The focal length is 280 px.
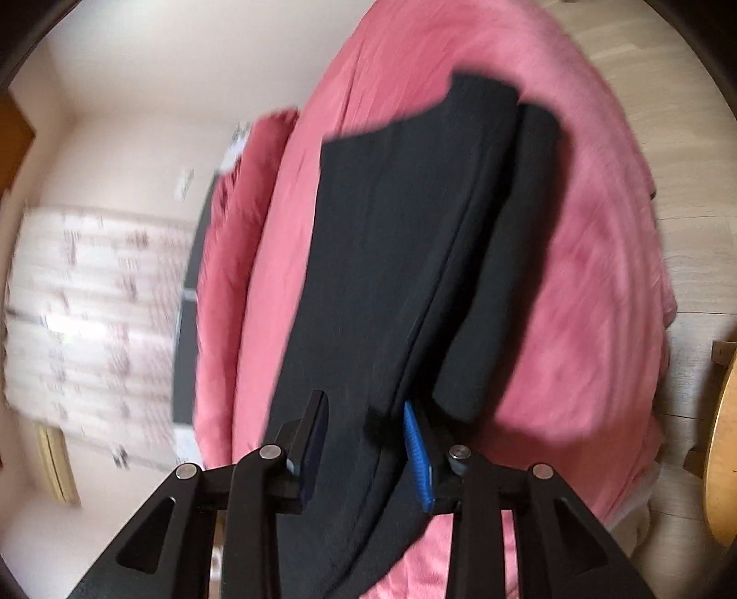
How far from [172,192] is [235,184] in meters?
1.317

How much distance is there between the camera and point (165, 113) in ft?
4.980

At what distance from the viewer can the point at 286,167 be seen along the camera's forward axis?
766 millimetres

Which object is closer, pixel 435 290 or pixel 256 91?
pixel 435 290

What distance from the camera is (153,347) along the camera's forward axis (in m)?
1.644

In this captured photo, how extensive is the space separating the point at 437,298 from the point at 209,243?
1.383 metres

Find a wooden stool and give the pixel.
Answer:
[723,443]

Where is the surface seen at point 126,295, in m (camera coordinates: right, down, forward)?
(-1.703, -0.177, 1.531)

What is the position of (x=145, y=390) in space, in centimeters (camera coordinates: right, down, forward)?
(-160.4, 52.1, 160.6)

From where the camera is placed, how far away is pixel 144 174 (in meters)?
1.566

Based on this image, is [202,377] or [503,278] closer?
[503,278]

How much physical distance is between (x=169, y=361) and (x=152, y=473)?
1.039 meters

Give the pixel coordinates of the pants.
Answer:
[392,231]

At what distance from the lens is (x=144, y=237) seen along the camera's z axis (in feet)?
5.152

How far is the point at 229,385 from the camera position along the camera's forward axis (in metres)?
0.946

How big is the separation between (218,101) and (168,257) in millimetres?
1321

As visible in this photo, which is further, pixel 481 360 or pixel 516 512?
pixel 481 360

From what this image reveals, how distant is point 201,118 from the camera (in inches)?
67.75

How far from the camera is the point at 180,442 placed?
5.517 ft
